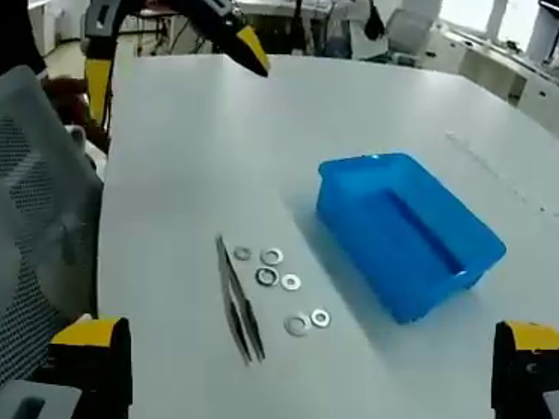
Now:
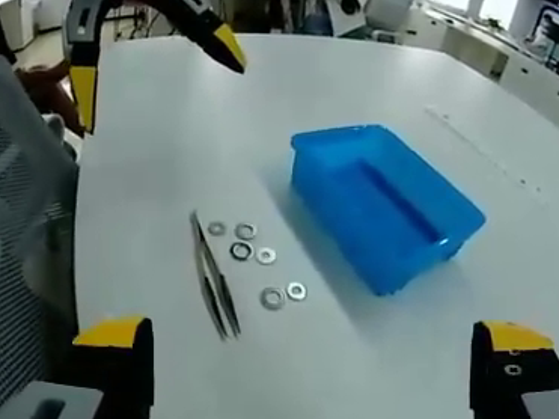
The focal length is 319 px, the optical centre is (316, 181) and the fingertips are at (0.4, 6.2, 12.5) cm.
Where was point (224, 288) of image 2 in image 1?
[249, 313]
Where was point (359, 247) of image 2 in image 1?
[383, 276]
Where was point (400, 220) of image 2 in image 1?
[423, 249]
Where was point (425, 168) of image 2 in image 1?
[448, 196]
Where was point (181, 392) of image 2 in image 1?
[203, 414]
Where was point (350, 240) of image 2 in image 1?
[374, 268]
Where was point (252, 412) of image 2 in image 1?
out of view
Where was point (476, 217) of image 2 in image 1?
[497, 247]
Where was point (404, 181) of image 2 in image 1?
[427, 210]
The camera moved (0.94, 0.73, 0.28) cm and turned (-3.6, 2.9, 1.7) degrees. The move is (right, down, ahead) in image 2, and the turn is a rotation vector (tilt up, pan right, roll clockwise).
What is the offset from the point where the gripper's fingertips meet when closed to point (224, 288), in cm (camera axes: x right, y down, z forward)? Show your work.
In image 1: (249, 313)
Lens distortion: too large to triangulate
Depth by eye ≈ 21.9 cm
Right of the camera ≈ -6.7 cm
Down from the camera ≈ 7.9 cm
Offset = (right, down, depth) − fingertips = (-6.7, 7.9, 21.9) − (0.4, 6.2, 12.5) = (-7.1, 1.7, 9.4) cm
Between the fingers? no
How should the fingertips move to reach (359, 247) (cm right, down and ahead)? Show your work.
In image 1: (383, 276)
Lens distortion: small
Corrected for the turn = (383, 276) rotated by (3.6, -2.9, -1.7) degrees = (368, 252)
Parallax in x = 368 − 359 = 9 px, too small to triangulate
Depth by eye ≈ 25.0 cm
Right of the camera ≈ 3.5 cm
Down from the camera ≈ 5.3 cm
Offset = (right, down, depth) − fingertips = (3.5, 5.3, 25.0) − (0.4, 6.2, 12.5) = (3.1, -0.9, 12.5) cm
Between the fingers? no
